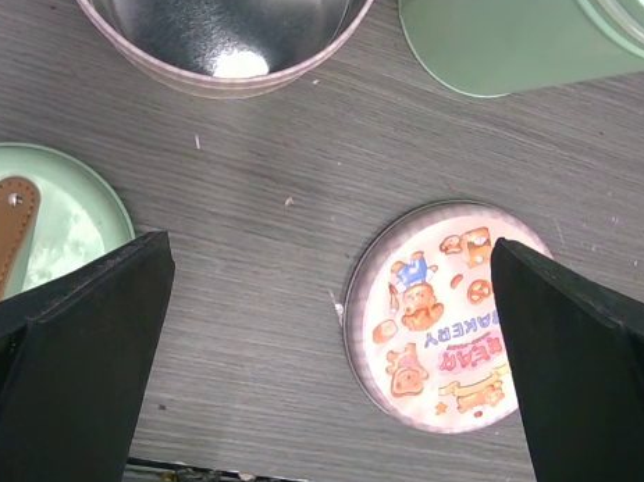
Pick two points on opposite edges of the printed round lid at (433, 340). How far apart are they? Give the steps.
Physical span: about 12.8 cm
Edge pixels: (415, 426), (464, 204)
Span in pixels = sqrt((464 - 415)^2 + (426 - 204)^2) = 227 px
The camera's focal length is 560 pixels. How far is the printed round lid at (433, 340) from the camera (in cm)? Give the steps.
Depth = focal length * physical span / span in pixels = 560 * 12.8 / 227 = 31.6 cm
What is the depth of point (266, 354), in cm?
29.8
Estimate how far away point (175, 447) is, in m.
0.290
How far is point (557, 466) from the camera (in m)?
0.107
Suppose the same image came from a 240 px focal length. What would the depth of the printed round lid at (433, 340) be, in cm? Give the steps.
Depth = focal length * physical span / span in pixels = 240 * 12.8 / 227 = 13.5 cm
